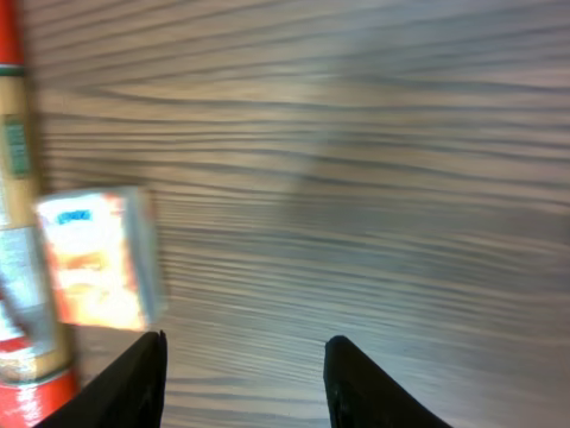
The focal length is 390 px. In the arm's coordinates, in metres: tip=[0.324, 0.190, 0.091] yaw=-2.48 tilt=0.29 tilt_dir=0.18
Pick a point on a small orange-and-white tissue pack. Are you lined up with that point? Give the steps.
Small orange-and-white tissue pack: at (97, 220)
Spot straight below the gripper: (302, 227)
Gap right in the picture ≈ -0.096 m
Gap up in the picture ≈ 0.002 m
Picture right, in the arm's axes = (cos(yaw), sin(yaw)) = (cos(-2.48), sin(-2.48)) = (-0.789, -0.614)
Picture up, in the arm's axes = (-sin(yaw), cos(yaw)) = (0.614, -0.789)
Move = gap right · picture right + gap up · picture up = -0.096 · (-0.789, -0.614) + 0.002 · (0.614, -0.789) = (0.077, 0.057) m
Goal = tip + move = (0.324, 0.190) + (0.077, 0.057) = (0.401, 0.247) m
Length of the move = √(0.077² + 0.057²) = 0.096 m
Lined up (within 0.02 m)? 0.096 ≥ 0.02, so no
